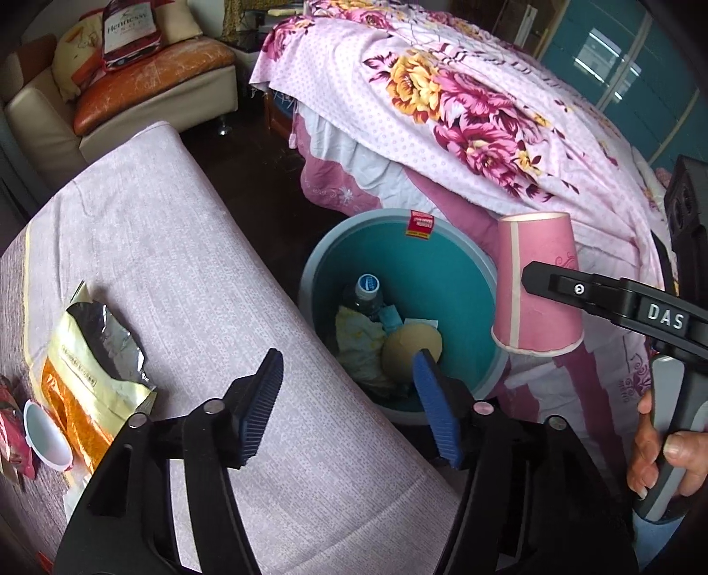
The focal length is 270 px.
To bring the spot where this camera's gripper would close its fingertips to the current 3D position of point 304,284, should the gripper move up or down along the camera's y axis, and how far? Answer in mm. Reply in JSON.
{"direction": "up", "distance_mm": 38}

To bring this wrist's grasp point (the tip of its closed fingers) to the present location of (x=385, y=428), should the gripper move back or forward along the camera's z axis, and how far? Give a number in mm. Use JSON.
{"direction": "forward", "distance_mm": 25}

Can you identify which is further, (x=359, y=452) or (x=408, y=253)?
(x=408, y=253)

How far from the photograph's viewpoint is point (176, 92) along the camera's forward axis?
600 mm

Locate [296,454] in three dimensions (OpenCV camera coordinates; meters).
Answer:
(-0.030, 0.100, 0.140)

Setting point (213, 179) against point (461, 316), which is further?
point (213, 179)

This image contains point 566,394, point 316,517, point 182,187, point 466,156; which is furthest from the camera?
point 566,394

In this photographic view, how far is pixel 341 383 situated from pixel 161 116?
102.6cm

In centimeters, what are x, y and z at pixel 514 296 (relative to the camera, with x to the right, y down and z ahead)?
(10.2, 0.5, 14.2)

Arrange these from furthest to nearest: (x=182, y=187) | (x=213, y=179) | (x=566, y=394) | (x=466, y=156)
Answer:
(x=213, y=179), (x=566, y=394), (x=466, y=156), (x=182, y=187)

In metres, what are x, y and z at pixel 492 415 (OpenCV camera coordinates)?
(0.045, 0.039, 0.069)

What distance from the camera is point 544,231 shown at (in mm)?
122

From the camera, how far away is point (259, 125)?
1039mm

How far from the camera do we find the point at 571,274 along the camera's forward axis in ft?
0.35

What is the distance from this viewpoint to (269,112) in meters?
0.70

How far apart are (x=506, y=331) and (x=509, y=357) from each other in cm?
33.9

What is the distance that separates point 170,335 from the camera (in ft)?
0.52

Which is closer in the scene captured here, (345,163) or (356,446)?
(356,446)

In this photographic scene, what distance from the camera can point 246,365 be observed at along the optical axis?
0.523 ft

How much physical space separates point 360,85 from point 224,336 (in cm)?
39.6

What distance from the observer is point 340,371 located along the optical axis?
17.0 centimetres

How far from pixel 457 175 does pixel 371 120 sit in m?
0.16

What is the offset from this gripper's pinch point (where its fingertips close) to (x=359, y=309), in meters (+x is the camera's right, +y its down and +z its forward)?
(0.019, -0.005, 0.254)

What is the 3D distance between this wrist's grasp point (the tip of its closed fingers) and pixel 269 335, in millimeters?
62

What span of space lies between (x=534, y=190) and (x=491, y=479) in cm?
31.8

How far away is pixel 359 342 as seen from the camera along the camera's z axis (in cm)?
31.8

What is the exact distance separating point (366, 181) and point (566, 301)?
0.44 m
